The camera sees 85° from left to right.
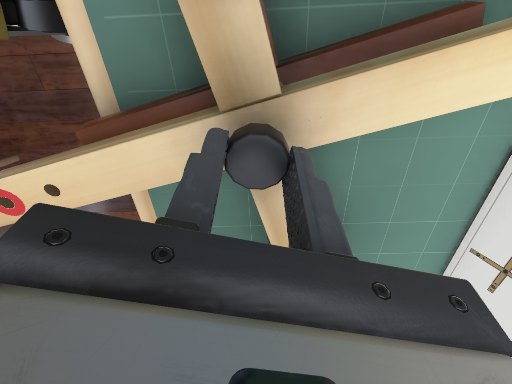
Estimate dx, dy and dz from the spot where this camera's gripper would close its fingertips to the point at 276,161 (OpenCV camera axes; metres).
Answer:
(0.010, 0.006, -0.013)

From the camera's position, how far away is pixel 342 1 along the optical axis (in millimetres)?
187

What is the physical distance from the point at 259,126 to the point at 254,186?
3.1 cm

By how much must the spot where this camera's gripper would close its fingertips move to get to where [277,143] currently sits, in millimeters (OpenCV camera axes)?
(10, -2, -19)

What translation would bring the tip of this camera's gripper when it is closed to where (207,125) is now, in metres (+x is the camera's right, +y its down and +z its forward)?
(-0.029, -0.018, 0.013)

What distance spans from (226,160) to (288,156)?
3.1 centimetres

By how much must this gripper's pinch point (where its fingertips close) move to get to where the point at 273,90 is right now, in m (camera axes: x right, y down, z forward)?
(0.009, -0.034, 0.000)

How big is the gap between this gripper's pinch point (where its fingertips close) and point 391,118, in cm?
8.1

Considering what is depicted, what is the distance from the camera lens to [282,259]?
0.066 meters

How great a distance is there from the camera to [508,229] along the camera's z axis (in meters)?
0.270

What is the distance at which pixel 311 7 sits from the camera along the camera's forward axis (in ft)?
0.622

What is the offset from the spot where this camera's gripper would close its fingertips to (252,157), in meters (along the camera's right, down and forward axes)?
(-0.002, 0.004, -0.014)

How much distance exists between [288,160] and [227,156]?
30mm

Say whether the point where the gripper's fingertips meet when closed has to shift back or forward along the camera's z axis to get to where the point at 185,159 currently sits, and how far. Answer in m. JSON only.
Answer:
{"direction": "forward", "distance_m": 0.027}

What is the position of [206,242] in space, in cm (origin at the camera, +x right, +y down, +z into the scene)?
(-1.1, 1.2, 6.4)

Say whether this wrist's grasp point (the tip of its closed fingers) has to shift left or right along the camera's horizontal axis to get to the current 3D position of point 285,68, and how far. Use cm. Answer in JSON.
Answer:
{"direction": "right", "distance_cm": 2.0}

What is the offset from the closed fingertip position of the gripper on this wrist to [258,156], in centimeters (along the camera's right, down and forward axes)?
(0.1, 0.3, -1.5)

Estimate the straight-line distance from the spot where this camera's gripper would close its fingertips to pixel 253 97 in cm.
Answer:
3.2

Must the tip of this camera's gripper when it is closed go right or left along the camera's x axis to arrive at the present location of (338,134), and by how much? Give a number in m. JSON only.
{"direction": "right", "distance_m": 0.049}

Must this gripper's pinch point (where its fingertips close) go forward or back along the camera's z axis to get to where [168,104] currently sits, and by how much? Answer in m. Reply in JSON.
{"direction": "forward", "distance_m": 0.059}
